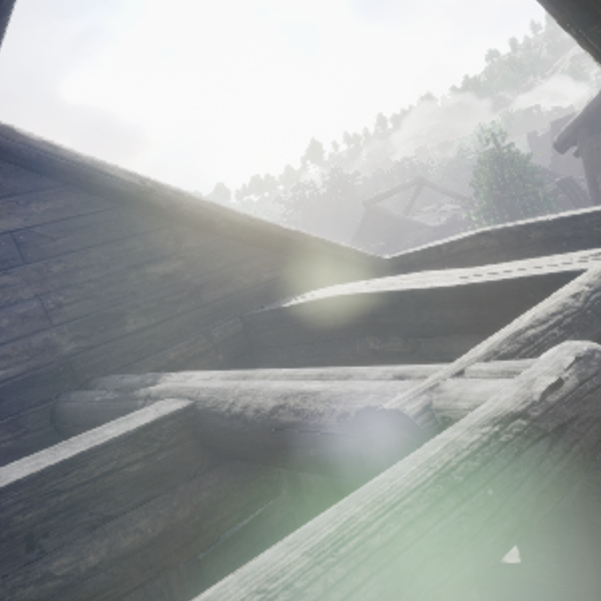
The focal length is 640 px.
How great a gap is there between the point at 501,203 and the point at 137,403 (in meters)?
25.5

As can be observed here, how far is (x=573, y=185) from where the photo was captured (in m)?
33.9

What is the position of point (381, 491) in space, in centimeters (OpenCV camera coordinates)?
(22, 52, 167)

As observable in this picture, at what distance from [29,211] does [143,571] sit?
3.81 meters

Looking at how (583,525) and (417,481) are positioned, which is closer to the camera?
(417,481)

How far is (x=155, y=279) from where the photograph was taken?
262 inches

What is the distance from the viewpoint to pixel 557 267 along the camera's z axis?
4.17m

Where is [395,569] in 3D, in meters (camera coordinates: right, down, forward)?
(0.23, 0.66, 1.50)

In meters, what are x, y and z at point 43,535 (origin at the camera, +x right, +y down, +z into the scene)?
(-1.24, 1.16, 3.16)

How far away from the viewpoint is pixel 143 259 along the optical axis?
662 centimetres

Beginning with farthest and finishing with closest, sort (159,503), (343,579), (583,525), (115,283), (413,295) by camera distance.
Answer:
1. (583,525)
2. (115,283)
3. (413,295)
4. (159,503)
5. (343,579)

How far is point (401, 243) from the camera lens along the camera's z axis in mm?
39275

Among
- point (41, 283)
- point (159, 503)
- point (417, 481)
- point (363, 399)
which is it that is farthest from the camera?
point (41, 283)

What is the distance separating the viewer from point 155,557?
3.44 m

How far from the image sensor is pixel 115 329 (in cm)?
630

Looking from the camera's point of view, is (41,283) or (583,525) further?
(583,525)

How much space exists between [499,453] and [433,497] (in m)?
0.30

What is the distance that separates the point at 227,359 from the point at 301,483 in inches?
76.5

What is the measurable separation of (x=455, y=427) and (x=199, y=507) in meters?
2.11

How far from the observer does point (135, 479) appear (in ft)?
11.3

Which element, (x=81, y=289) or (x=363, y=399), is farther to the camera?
(x=81, y=289)

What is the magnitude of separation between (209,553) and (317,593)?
5.70m

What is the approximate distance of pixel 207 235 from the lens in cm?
713
